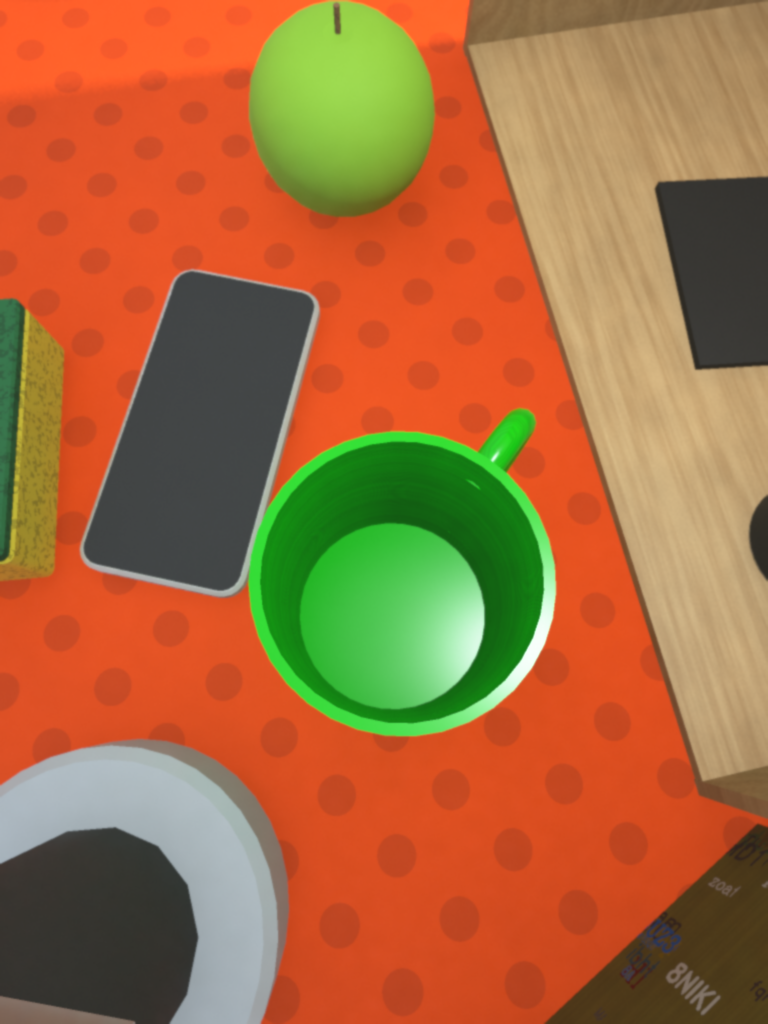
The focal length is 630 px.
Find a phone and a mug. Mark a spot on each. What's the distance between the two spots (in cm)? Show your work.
Phone: at (203, 435), depth ≈ 27.0 cm
Mug: at (405, 579), depth ≈ 25.9 cm
Offset across the image ≈ 10.5 cm
Depth offset = 27.0 - 25.9 = 1.1 cm
Total distance = √(offset across the image² + depth offset²) = √(10.5² + 1.1²) = 10.6 cm
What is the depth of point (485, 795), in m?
0.24
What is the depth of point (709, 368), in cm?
28.4
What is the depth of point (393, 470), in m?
0.20
